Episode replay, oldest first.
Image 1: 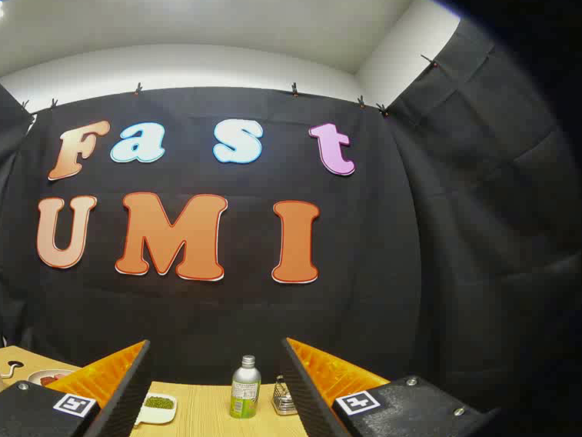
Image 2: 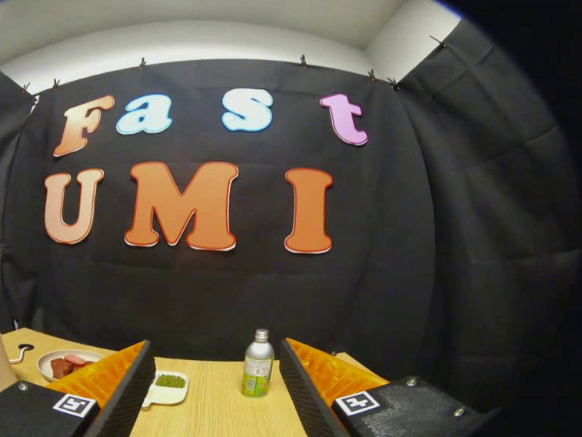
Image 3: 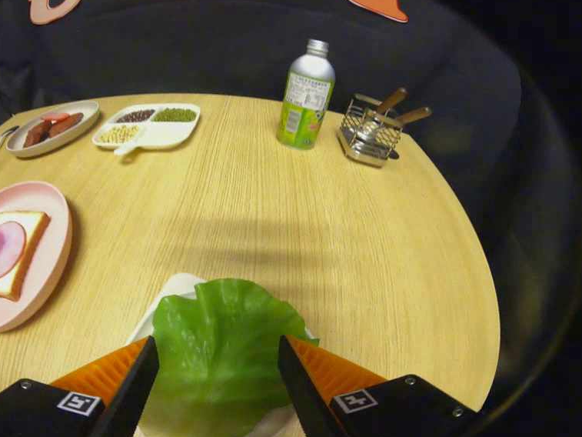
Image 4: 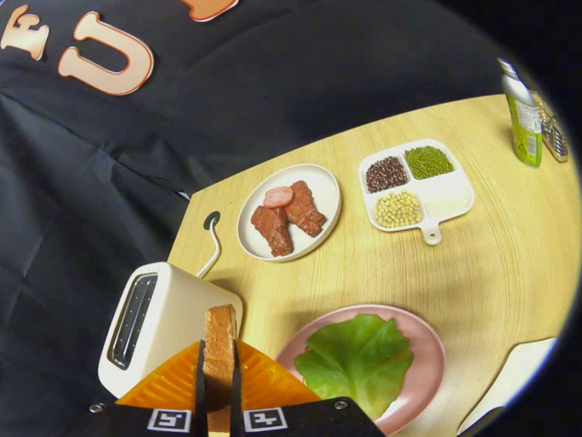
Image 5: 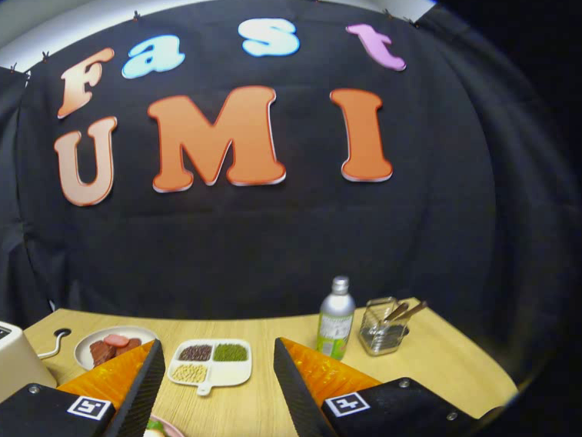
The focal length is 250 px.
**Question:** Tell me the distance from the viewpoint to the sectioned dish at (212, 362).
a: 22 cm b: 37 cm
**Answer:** b

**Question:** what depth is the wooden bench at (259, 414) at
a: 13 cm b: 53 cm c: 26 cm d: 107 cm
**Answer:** c

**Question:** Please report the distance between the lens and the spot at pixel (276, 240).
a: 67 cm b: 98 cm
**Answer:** a

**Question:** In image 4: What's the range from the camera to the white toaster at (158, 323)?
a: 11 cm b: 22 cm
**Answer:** b

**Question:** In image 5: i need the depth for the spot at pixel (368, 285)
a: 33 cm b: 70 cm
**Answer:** b

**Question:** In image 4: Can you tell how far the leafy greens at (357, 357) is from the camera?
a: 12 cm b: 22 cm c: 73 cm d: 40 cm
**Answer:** b

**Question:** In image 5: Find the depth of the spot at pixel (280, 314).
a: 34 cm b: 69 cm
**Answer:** b

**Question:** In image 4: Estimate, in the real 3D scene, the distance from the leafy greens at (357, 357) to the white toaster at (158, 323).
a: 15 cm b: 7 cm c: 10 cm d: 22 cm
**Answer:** d

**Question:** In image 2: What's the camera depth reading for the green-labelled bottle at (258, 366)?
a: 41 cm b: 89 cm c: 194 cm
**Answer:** a

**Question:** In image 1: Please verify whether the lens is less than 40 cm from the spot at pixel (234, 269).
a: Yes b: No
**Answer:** b

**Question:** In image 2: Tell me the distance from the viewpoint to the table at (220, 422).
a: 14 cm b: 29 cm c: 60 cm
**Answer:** b

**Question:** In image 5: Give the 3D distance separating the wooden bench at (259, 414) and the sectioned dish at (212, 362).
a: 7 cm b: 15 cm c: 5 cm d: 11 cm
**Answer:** b

